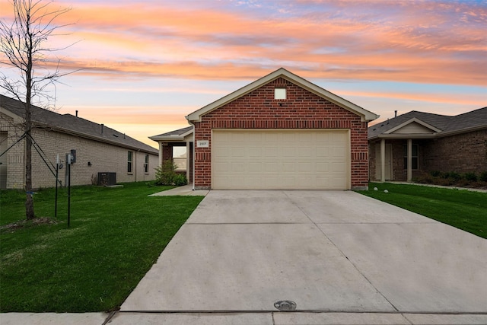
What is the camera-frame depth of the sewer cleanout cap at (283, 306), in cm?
335.5
